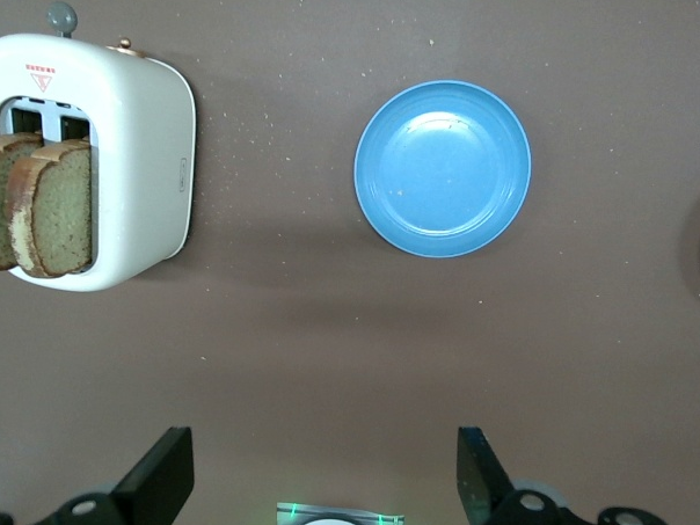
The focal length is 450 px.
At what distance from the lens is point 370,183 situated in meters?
0.525

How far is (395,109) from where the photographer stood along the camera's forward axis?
0.497 meters

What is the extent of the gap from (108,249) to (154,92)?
0.504ft

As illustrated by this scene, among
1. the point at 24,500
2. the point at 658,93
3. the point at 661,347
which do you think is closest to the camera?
the point at 658,93

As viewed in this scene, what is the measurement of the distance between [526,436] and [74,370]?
0.645 meters

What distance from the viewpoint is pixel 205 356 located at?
614 mm

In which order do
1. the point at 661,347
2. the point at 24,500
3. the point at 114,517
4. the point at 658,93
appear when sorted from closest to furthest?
the point at 114,517
the point at 658,93
the point at 661,347
the point at 24,500

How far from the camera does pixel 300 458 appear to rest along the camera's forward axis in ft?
2.147

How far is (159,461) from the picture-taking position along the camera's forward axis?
4.96 inches

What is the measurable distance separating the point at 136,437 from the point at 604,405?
670 millimetres

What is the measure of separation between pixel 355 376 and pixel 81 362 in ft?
1.258

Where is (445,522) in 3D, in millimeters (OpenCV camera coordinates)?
(146, 397, 675)

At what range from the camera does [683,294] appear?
55.7 cm

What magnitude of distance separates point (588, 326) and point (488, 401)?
165 millimetres

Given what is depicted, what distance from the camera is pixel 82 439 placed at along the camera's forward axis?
66.5cm

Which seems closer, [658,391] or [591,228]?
[591,228]

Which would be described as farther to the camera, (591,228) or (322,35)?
(591,228)

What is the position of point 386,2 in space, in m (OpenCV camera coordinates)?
(0.039, -0.279, 0.482)

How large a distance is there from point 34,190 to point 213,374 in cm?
36.5

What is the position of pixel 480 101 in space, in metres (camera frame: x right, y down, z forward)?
(0.142, -0.176, 0.488)

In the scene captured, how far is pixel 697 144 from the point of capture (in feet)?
1.662

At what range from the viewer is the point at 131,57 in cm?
42.0
